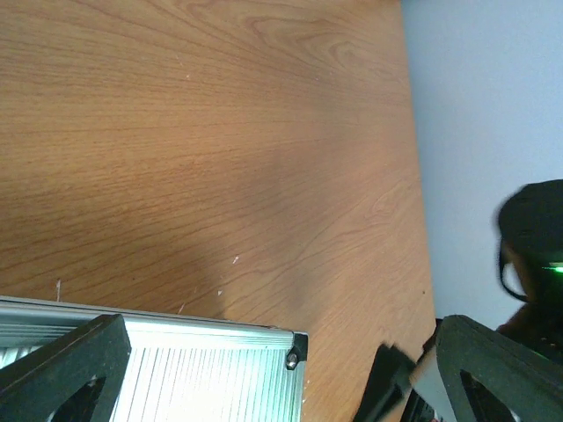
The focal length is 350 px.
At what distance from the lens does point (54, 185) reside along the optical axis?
5.13 inches

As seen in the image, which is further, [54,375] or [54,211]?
[54,211]

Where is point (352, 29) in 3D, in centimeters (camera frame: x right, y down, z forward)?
(8.0, -19.8, 36.8)

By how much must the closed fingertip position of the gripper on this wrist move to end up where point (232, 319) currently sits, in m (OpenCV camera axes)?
(-0.028, 0.030, 0.112)

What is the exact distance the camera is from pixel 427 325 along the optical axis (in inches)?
24.79

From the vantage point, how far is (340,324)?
1.075 feet

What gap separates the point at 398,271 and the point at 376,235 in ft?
0.324

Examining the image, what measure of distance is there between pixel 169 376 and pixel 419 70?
68.9 centimetres

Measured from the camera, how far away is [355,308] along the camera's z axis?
0.356 m

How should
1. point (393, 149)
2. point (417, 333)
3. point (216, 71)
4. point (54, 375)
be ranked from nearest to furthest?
point (54, 375) < point (216, 71) < point (393, 149) < point (417, 333)

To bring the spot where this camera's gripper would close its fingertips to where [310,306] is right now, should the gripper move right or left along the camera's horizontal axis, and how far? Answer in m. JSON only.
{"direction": "right", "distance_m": 0.026}

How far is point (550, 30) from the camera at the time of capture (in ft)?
1.783

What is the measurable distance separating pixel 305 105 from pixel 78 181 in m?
0.195

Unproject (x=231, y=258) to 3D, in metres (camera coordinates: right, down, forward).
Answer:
(-0.028, 0.028, 0.208)

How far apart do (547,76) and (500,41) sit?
9.6 cm

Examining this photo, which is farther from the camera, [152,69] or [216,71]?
[216,71]

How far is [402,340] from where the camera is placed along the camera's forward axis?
19.51 inches

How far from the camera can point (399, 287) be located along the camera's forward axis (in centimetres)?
48.8

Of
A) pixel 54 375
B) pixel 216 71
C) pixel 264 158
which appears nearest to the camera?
pixel 54 375

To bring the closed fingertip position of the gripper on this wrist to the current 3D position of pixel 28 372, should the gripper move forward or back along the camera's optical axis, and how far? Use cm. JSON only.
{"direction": "back", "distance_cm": 3.4}

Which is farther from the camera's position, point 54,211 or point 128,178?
point 128,178

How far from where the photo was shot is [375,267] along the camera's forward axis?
407mm

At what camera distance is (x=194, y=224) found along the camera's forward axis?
18.7 centimetres

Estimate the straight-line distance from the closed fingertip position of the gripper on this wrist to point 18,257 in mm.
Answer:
98

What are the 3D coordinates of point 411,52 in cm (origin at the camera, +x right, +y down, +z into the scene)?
(25.0, -30.2, 64.2)

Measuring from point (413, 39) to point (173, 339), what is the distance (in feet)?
2.270

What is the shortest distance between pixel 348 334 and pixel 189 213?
0.755ft
